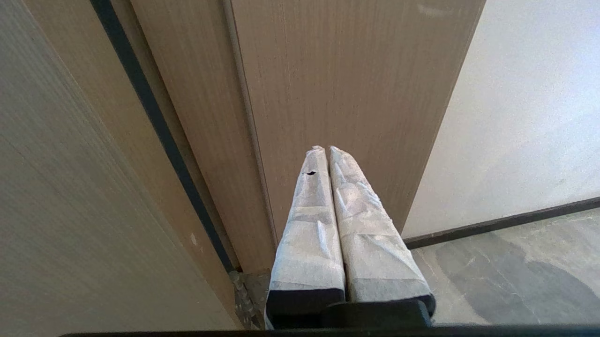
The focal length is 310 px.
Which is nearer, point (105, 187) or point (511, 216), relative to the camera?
point (105, 187)

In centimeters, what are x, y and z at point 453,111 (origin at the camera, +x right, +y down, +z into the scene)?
(26.6, -11.0, 53.5)

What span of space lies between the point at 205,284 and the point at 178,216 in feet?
0.365

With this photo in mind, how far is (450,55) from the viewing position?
269 mm

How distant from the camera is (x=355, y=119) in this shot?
0.298m

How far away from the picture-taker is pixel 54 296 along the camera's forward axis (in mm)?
318

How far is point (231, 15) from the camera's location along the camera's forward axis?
217 millimetres

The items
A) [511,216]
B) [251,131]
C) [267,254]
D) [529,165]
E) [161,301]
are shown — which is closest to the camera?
[251,131]

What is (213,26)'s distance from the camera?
0.242 metres

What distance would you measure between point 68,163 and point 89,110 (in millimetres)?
48

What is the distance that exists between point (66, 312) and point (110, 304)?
0.154ft

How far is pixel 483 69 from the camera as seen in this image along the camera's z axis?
1.593ft

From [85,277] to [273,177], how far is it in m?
0.215

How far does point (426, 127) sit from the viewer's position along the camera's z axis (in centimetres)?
32.7

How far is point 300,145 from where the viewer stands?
0.312m

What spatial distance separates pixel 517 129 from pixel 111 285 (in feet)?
2.355

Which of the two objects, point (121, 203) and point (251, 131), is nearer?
point (121, 203)

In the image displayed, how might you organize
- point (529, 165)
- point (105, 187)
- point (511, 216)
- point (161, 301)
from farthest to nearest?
1. point (511, 216)
2. point (529, 165)
3. point (161, 301)
4. point (105, 187)

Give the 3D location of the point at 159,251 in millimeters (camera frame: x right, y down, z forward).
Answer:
(-139, 76, 300)

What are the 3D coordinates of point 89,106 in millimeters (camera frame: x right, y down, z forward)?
(-127, -40, 182)

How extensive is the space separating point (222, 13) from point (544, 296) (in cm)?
90.9

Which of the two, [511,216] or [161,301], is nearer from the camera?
[161,301]

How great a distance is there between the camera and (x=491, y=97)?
0.530 m
